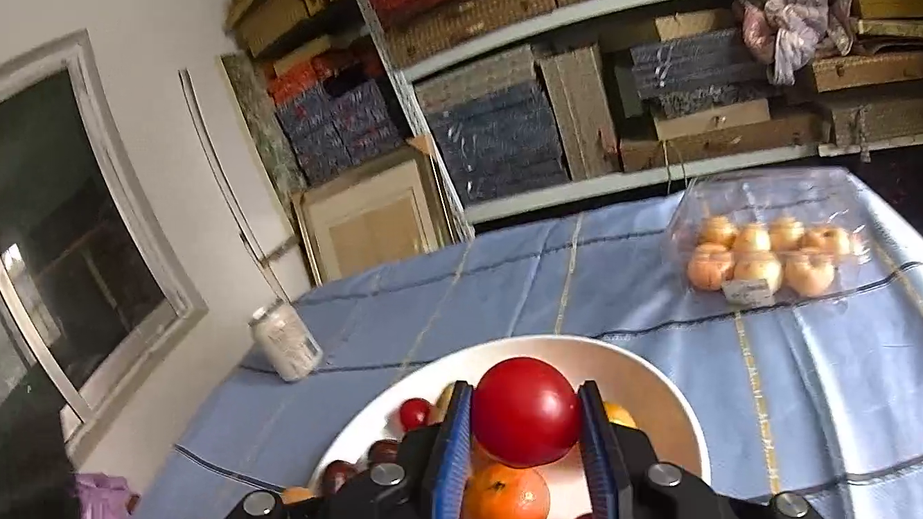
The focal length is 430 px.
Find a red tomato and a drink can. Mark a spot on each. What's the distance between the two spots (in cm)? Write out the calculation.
Red tomato: at (524, 403), depth ≈ 10.8 cm
Drink can: at (278, 328), depth ≈ 43.2 cm
Offset across the image ≈ 28.3 cm
Depth offset = 43.2 - 10.8 = 32.4 cm
Distance = sqrt(offset across the image^2 + depth offset^2) = sqrt(28.3^2 + 32.4^2) = 43.0 cm
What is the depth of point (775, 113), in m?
1.003
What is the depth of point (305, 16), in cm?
116.4
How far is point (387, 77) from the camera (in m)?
1.280
